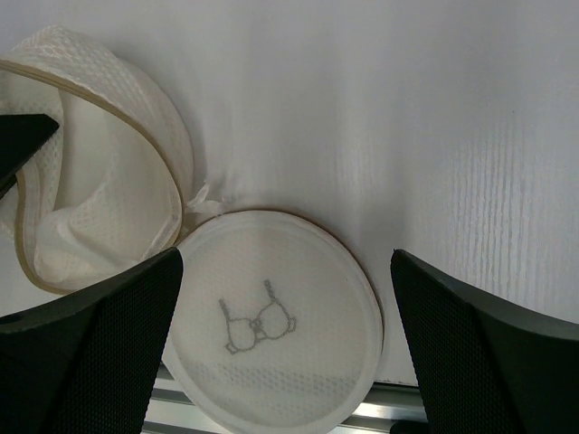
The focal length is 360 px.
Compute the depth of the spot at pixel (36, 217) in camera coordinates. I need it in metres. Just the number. 0.261
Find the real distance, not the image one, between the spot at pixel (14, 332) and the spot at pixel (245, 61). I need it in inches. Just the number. 8.0
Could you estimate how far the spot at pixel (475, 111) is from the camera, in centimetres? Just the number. 19.1
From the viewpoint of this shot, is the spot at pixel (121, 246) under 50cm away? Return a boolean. True
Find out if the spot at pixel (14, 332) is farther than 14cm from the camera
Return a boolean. False
